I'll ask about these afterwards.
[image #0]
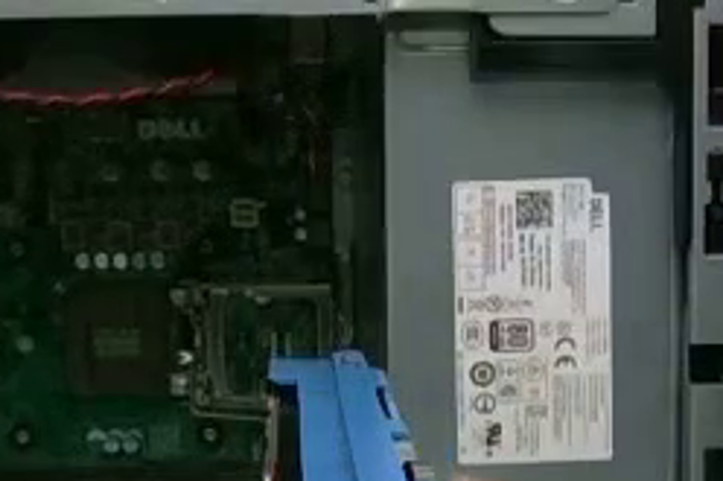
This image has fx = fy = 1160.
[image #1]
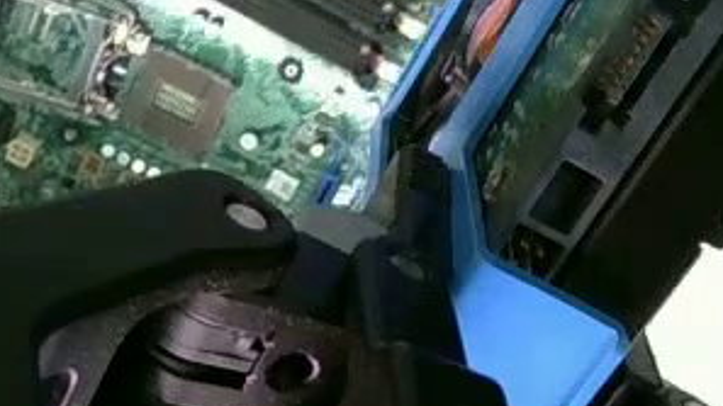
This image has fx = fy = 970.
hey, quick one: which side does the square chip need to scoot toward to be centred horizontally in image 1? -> Right
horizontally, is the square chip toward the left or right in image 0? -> Left
